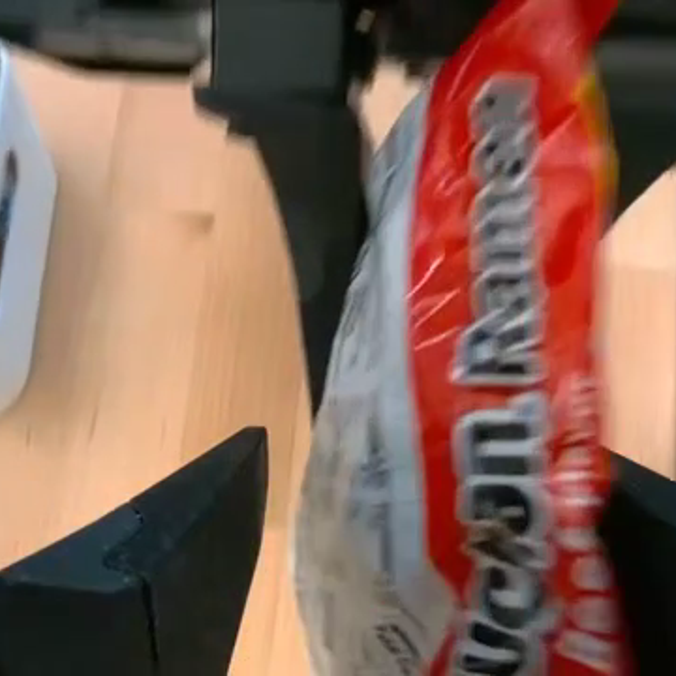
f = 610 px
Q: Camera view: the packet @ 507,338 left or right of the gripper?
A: Right, I think.
